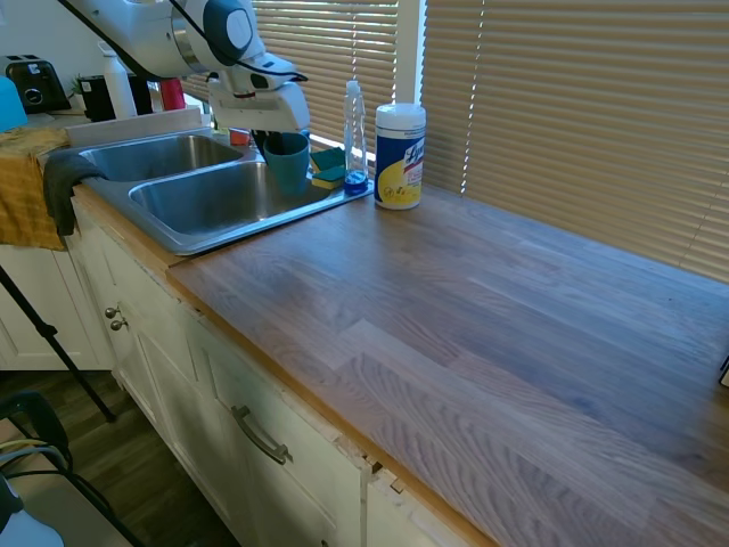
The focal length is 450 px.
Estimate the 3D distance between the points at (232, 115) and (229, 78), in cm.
9.9
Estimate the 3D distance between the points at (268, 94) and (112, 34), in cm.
22.7
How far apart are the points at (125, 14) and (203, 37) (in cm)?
10.4
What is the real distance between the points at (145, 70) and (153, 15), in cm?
7.4
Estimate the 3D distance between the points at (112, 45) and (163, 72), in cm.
6.9
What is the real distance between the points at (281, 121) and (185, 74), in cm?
16.7
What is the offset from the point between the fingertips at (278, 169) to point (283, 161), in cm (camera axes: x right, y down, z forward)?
1.1, -1.2, -1.3
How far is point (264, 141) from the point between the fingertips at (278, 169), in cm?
6.3
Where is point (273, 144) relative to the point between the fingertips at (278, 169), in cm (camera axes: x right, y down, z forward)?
0.2, -3.3, -5.5
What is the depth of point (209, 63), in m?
0.635
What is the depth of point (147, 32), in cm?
61.7
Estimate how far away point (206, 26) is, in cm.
59.9
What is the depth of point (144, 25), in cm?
61.7
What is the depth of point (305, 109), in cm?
76.8
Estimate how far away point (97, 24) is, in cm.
56.5
